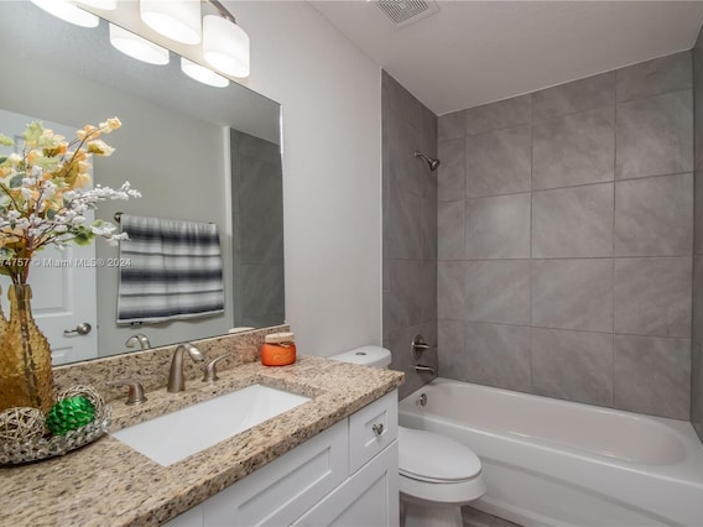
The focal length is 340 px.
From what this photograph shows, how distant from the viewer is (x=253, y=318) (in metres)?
1.34

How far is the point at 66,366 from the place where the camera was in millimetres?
887

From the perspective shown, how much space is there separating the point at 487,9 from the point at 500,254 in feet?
4.75

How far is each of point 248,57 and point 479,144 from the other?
1789mm

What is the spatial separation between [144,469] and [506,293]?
2.27 meters

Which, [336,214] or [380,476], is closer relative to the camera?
[380,476]

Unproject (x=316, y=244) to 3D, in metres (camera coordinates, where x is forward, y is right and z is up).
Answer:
(1.64, -0.16, 0.09)

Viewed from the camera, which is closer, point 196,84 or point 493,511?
point 196,84

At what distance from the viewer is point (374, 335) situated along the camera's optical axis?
201cm

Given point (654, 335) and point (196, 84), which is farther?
point (654, 335)

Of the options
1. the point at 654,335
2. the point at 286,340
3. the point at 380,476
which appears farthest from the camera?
the point at 654,335

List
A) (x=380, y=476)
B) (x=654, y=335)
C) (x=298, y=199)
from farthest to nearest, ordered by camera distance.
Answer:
(x=654, y=335) > (x=298, y=199) > (x=380, y=476)

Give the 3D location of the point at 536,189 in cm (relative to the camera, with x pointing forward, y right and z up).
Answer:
(225, 125, 49)

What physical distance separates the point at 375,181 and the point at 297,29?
0.84 m

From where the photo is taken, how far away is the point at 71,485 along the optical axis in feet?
1.96

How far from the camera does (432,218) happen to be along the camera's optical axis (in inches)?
102

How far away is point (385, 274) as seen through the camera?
2.10m

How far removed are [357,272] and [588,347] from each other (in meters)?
1.54

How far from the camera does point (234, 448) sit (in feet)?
2.30

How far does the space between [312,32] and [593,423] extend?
266 centimetres

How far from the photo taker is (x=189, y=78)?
118 centimetres

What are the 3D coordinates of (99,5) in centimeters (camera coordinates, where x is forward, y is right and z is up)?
(97, -68, 70)

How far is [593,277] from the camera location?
2.07m
